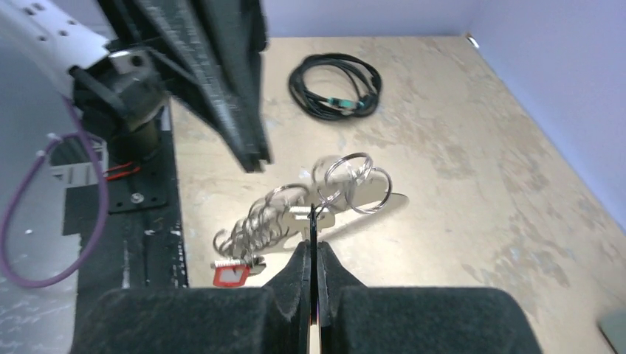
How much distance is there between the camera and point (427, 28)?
79.6 centimetres

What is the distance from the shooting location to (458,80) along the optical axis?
70.5 cm

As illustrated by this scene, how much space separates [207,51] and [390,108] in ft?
1.73

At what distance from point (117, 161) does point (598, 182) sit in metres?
0.82

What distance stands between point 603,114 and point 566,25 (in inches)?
7.48

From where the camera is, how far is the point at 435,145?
578 millimetres

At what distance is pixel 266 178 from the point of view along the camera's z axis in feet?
1.56

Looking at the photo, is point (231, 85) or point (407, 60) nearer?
point (231, 85)

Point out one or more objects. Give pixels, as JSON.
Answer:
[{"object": "flat plate", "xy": [304, 214]}, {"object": "red-headed key", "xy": [229, 274]}]

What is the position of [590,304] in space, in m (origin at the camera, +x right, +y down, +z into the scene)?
(0.397, 0.181, 0.464)

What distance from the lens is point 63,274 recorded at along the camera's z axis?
1.070 ft

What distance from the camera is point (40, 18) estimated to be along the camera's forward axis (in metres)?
0.31

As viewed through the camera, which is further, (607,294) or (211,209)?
(607,294)

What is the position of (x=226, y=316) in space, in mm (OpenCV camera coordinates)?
(-9, 14, 32)

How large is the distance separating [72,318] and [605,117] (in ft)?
2.83

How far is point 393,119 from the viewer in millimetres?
595

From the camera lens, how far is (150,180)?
42.9 centimetres

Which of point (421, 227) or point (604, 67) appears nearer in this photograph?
point (421, 227)
